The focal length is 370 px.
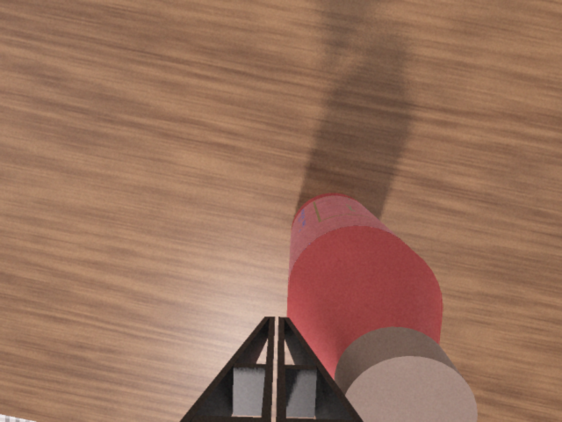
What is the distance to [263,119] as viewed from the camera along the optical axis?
0.242 metres

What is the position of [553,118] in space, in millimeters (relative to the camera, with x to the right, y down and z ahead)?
(174, -59, 235)

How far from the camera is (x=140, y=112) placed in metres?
0.244

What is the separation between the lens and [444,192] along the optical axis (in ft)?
0.805

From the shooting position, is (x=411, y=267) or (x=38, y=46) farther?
(x=38, y=46)

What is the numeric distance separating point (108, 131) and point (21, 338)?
17.2 centimetres

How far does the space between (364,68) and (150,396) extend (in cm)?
28.2

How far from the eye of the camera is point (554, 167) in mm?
240

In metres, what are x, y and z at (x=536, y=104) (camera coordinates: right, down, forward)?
(0.162, -0.068, 0.233)

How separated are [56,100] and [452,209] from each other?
0.900 feet

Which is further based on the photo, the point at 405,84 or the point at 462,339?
the point at 462,339

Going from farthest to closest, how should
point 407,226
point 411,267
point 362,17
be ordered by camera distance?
1. point 407,226
2. point 362,17
3. point 411,267

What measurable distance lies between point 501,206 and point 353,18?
6.12 inches

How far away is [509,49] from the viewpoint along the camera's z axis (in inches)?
9.00

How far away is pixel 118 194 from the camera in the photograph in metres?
0.254

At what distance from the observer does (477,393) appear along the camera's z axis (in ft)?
0.885

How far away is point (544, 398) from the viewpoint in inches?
10.56
